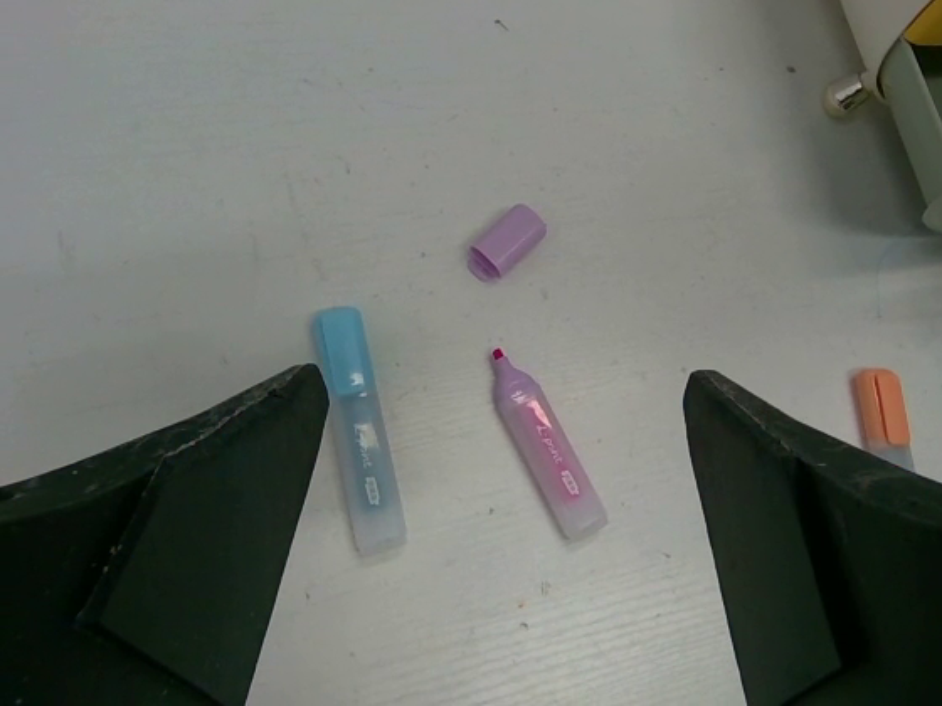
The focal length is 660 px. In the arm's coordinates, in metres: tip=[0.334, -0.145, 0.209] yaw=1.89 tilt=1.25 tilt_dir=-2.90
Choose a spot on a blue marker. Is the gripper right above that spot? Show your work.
Blue marker: at (364, 458)
Spot straight below the gripper: (420, 475)
Error right in the picture ≈ -0.028 m
Error up in the picture ≈ 0.005 m
Picture right, in the arm's axes = (cos(yaw), sin(yaw)) = (cos(1.89), sin(1.89)) = (-0.314, 0.949)
Picture up, in the arm's axes = (-sin(yaw), cos(yaw)) = (-0.949, -0.314)
Move = error right × picture right + error up × picture up = -0.028 × (-0.314, 0.949) + 0.005 × (-0.949, -0.314) = (0.004, -0.028) m
Goal = tip + move = (0.334, -0.145) + (0.004, -0.028) = (0.338, -0.173) m
Distance to move = √(0.004² + (-0.028)²) = 0.028 m
Lined up (within 0.02 m)? 0.028 ≥ 0.02, so no
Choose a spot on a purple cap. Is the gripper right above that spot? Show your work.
Purple cap: at (517, 231)
Spot straight below the gripper: (420, 475)
Error right in the picture ≈ 0.042 m
Error up in the picture ≈ 0.126 m
Picture right, in the arm's axes = (cos(yaw), sin(yaw)) = (cos(1.89), sin(1.89)) = (-0.314, 0.949)
Picture up, in the arm's axes = (-sin(yaw), cos(yaw)) = (-0.949, -0.314)
Move = error right × picture right + error up × picture up = 0.042 × (-0.314, 0.949) + 0.126 × (-0.949, -0.314) = (-0.133, 0.000) m
Goal = tip + move = (0.334, -0.145) + (-0.133, 0.000) = (0.201, -0.145) m
Distance to move = √((-0.133)² + 0.000²) = 0.133 m
Lined up (within 0.02 m)? 0.133 ≥ 0.02, so no
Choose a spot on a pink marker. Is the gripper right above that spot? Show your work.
Pink marker: at (522, 404)
Spot straight below the gripper: (420, 475)
Error right in the picture ≈ 0.047 m
Error up in the picture ≈ 0.035 m
Picture right, in the arm's axes = (cos(yaw), sin(yaw)) = (cos(1.89), sin(1.89)) = (-0.314, 0.949)
Picture up, in the arm's axes = (-sin(yaw), cos(yaw)) = (-0.949, -0.314)
Move = error right × picture right + error up × picture up = 0.047 × (-0.314, 0.949) + 0.035 × (-0.949, -0.314) = (-0.048, 0.034) m
Goal = tip + move = (0.334, -0.145) + (-0.048, 0.034) = (0.286, -0.111) m
Distance to move = √((-0.048)² + 0.034²) = 0.059 m
Lined up (within 0.02 m)? 0.059 ≥ 0.02, so no
